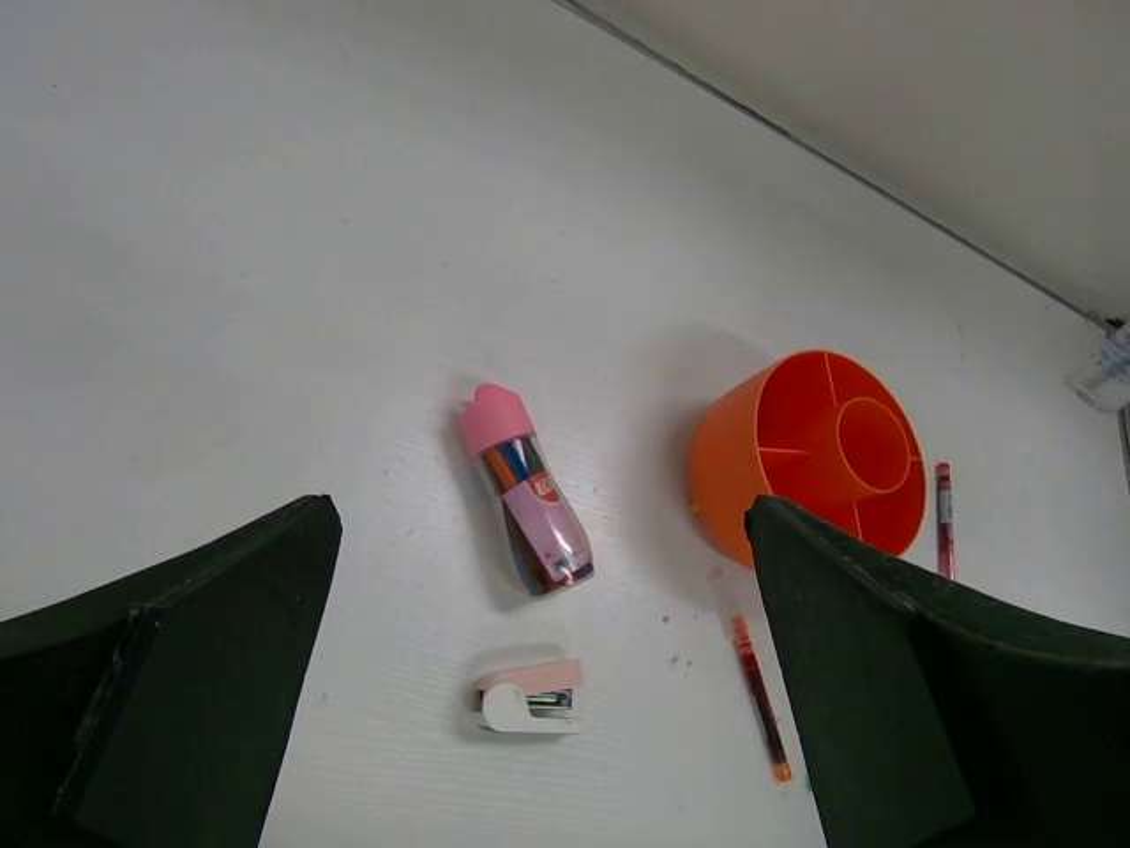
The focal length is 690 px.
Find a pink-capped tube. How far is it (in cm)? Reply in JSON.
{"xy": [548, 537], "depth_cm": 40.1}
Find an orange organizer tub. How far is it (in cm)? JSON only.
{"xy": [814, 433], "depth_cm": 42.6}
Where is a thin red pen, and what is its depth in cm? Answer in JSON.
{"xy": [947, 560], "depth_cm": 59.1}
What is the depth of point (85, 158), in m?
0.391
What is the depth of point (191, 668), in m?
0.094
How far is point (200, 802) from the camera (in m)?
0.096
